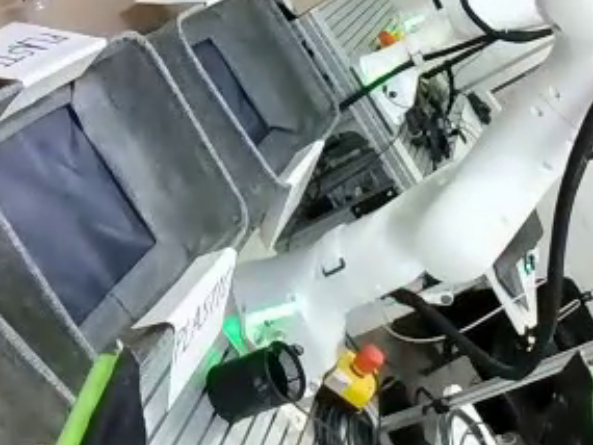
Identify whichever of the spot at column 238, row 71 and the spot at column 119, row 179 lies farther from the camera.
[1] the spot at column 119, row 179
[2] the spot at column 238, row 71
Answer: [2] the spot at column 238, row 71
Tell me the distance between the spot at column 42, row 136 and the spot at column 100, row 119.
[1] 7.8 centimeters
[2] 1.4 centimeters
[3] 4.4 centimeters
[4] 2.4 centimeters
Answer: [1] 7.8 centimeters
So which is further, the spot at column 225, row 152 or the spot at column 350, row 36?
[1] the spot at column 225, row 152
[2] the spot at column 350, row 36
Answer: [2] the spot at column 350, row 36
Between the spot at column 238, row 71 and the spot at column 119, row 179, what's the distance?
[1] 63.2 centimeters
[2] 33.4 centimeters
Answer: [2] 33.4 centimeters
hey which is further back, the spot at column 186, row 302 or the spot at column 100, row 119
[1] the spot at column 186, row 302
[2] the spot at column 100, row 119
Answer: [2] the spot at column 100, row 119
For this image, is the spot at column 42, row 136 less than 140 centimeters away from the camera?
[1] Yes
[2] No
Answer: [1] Yes
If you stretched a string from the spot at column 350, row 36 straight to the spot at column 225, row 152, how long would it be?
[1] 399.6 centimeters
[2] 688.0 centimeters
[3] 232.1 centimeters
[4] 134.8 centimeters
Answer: [4] 134.8 centimeters
